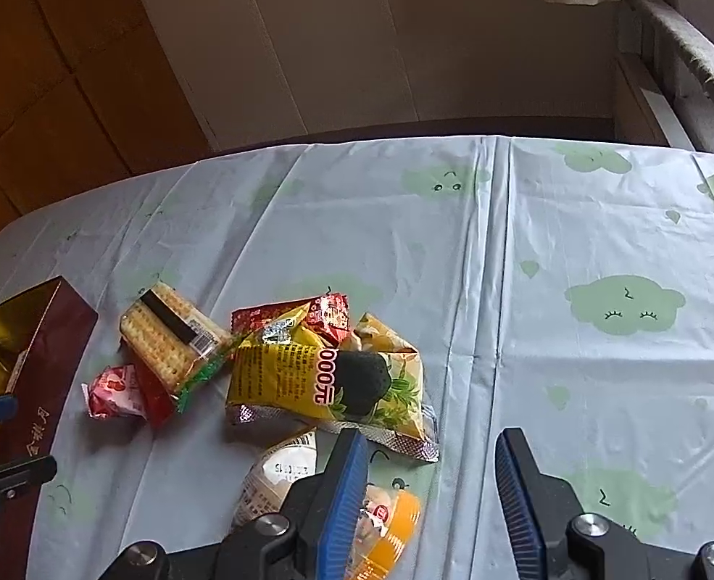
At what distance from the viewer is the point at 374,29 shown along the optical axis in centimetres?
110.9

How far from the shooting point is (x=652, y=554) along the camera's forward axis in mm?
59

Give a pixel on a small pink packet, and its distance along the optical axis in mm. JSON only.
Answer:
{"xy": [114, 391], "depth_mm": 265}

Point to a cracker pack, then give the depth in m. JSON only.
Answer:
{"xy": [172, 337], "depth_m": 0.259}

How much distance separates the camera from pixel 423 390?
0.208m

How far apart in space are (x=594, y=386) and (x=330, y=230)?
0.211 meters

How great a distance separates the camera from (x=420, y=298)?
0.264m

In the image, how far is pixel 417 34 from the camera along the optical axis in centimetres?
108.4

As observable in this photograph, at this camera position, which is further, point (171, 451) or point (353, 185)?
point (353, 185)

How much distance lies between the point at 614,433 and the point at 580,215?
0.507ft

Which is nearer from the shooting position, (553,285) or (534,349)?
(534,349)

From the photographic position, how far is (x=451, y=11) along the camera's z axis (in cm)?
100.1

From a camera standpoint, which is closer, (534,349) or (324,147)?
(534,349)

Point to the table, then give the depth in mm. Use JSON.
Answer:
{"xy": [658, 395], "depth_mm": 180}

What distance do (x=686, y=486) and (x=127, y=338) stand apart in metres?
0.337

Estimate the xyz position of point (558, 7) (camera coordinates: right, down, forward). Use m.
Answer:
(0.474, -0.738, 0.887)

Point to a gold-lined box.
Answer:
[6, 366]

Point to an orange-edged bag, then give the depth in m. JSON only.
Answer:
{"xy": [368, 547], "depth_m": 0.159}

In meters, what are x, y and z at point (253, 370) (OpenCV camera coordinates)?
(-0.054, 0.040, 0.224)

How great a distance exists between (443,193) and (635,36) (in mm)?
960

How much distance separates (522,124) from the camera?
117.3 cm

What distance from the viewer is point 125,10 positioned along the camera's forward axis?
1.097 metres

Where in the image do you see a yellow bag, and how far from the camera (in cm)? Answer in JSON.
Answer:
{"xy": [325, 380], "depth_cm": 21.1}
